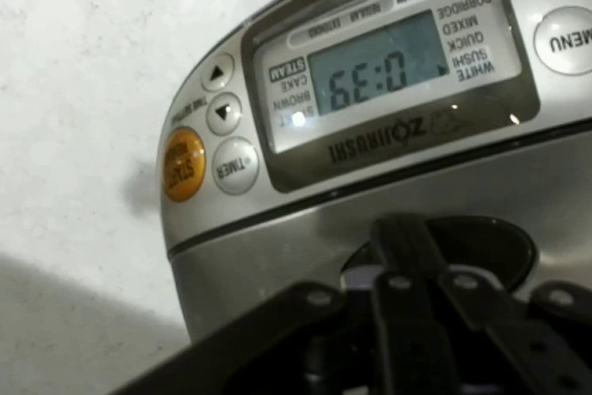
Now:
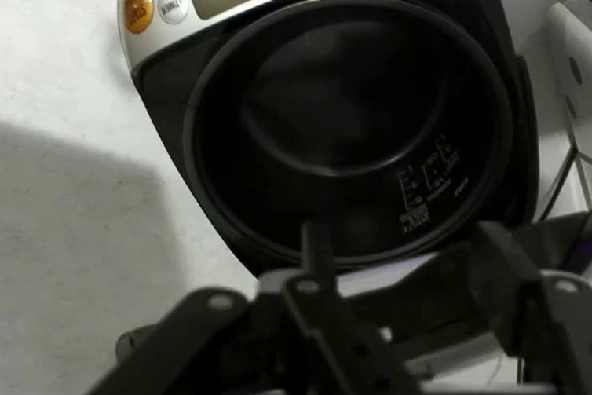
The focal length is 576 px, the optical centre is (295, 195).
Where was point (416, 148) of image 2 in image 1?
hidden
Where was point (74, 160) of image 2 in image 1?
[106, 316]
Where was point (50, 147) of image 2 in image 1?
[80, 298]
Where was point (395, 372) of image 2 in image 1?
on the gripper
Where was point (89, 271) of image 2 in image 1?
out of view
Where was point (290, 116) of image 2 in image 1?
hidden
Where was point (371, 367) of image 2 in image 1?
on the gripper
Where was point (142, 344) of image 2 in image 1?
on the gripper
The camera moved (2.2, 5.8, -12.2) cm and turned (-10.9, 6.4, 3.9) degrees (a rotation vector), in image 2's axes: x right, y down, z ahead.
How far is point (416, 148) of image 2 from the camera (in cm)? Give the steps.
Same point in image 1: hidden, so can't triangulate
Depth: about 49.1 cm
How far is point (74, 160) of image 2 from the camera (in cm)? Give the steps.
Same point in image 1: (106, 316)
Lens distortion: small
Without the rotation = (106, 316) rotated by (10.9, -6.4, -3.9) degrees = (42, 222)
Shift in y = 222 - 160 = 62 px
Pixels from centre = 222 - 195 = 27 px
Depth = (focal length * move down - pixels from centre * move ahead) / shift = (576 * 5.8 - 27 * (-12.2)) / 62 = (3340.8 - (-329.4)) / 62 = 3670.2 / 62 = 59.2 cm
